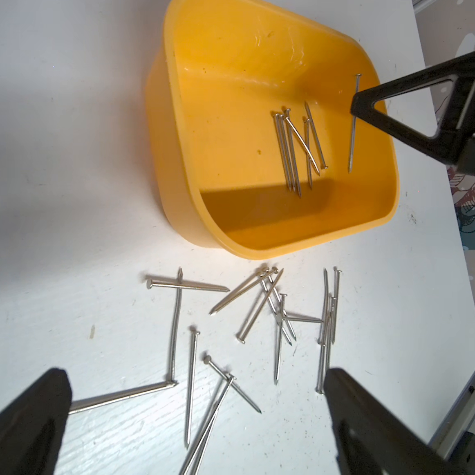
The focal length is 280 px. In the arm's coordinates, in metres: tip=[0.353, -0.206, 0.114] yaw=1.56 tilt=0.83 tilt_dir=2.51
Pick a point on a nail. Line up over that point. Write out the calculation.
Nail: at (207, 358)
Where the gripper would land: (116, 332)
Error right in the picture ≈ 0.067 m
Error up in the picture ≈ -0.023 m
Picture right, in the arm's axes = (cos(yaw), sin(yaw)) = (cos(1.56), sin(1.56)) = (0.011, 1.000)
Picture up, in the arm's axes = (-sin(yaw), cos(yaw)) = (-1.000, 0.011)
Move = error right × picture right + error up × picture up = 0.067 × (0.011, 1.000) + (-0.023) × (-1.000, 0.011) = (0.024, 0.067) m
Goal = tip + move = (0.353, -0.206) + (0.024, 0.067) = (0.377, -0.139) m
Length of the move = √(0.024² + 0.067²) = 0.071 m
Lined up before moving (within 0.02 m)? 0.071 ≥ 0.02, so no
